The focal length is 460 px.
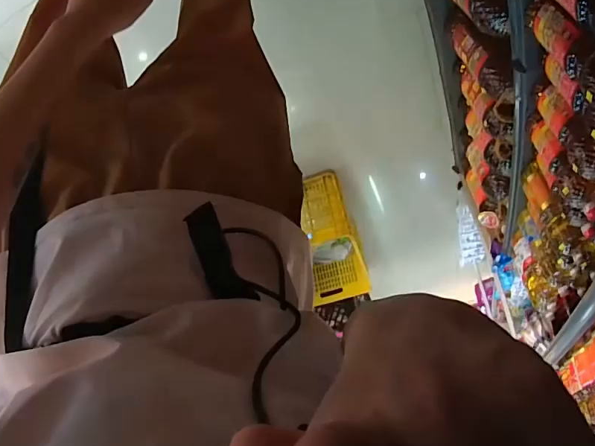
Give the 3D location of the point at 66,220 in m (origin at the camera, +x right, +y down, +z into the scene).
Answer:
(-0.227, 0.000, 0.412)

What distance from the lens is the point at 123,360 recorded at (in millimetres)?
273

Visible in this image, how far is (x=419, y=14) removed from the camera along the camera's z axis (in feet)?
4.48

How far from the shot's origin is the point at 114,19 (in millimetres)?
380

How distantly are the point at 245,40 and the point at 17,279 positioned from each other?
1.623 feet

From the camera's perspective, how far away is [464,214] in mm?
2527

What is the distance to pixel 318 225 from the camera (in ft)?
6.19

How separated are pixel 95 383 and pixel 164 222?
20.2 centimetres

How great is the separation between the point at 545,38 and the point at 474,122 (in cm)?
73.7

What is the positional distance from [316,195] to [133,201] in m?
1.51

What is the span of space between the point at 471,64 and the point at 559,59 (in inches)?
19.02

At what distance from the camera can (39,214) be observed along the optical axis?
0.43m

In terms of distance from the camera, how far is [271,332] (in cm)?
33.6

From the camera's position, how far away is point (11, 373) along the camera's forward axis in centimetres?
33.7

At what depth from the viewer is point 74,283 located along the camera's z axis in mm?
373

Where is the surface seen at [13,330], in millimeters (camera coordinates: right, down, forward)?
(-273, 113, 380)

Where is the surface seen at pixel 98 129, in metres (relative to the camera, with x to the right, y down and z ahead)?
(-0.229, -0.110, 0.488)
